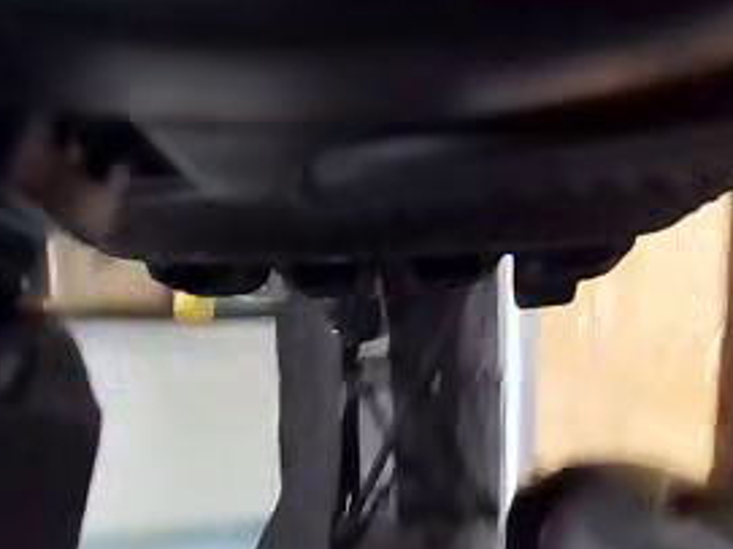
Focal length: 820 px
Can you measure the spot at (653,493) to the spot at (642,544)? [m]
0.023 m
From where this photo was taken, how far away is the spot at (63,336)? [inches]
3.0 in
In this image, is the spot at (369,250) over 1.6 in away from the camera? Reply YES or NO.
YES
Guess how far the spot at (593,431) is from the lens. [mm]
419 mm
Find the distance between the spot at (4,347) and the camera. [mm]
67 mm
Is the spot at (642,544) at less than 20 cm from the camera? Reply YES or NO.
NO
